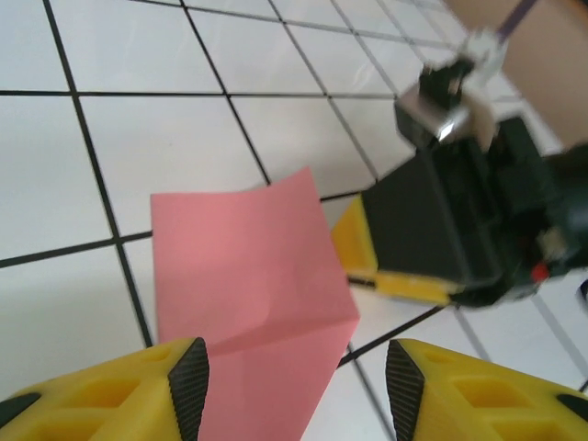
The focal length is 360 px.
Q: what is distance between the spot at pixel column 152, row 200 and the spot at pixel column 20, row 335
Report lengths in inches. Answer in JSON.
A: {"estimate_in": 3.4}
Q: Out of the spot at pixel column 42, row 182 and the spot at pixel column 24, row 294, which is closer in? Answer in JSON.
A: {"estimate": "spot at pixel column 24, row 294"}
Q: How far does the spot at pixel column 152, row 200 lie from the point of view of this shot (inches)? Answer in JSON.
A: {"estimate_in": 7.9}
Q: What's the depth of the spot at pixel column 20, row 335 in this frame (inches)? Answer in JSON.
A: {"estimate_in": 5.8}
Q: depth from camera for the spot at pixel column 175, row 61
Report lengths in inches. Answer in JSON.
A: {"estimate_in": 10.4}
